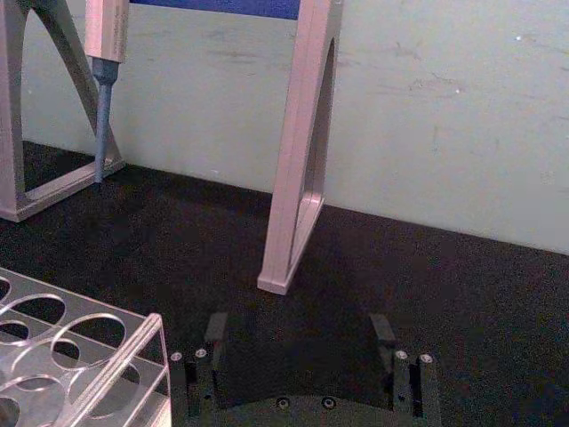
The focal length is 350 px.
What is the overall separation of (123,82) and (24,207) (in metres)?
0.199

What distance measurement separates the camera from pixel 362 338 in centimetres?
26.6

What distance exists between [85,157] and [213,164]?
200mm

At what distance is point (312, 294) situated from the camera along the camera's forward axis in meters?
0.303

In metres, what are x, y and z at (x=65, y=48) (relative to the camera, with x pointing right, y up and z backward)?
(-0.230, 0.175, -0.367)

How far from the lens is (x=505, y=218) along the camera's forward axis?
0.393 metres

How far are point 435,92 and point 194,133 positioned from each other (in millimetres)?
291

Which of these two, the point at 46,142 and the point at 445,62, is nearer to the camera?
the point at 445,62

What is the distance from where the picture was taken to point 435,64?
0.343m

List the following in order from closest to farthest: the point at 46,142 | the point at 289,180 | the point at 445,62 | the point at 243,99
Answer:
1. the point at 289,180
2. the point at 445,62
3. the point at 243,99
4. the point at 46,142

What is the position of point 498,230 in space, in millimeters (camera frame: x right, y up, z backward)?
(250, -20, -402)

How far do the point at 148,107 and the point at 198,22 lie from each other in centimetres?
13.0

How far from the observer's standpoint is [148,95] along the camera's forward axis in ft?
1.475

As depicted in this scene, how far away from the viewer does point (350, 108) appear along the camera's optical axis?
1.262ft

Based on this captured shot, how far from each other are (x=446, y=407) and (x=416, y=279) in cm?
12.6

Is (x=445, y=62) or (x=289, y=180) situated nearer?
(x=289, y=180)

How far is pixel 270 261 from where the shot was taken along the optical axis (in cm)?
29.5

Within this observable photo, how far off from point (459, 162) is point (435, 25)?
14.1 centimetres

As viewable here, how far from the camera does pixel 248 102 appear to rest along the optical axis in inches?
16.46

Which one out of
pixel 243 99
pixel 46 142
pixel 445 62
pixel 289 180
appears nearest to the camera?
pixel 289 180

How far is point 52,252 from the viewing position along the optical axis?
320 millimetres

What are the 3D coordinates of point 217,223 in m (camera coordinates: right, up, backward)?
(-0.071, -0.011, -0.385)

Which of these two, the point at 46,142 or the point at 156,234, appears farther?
the point at 46,142
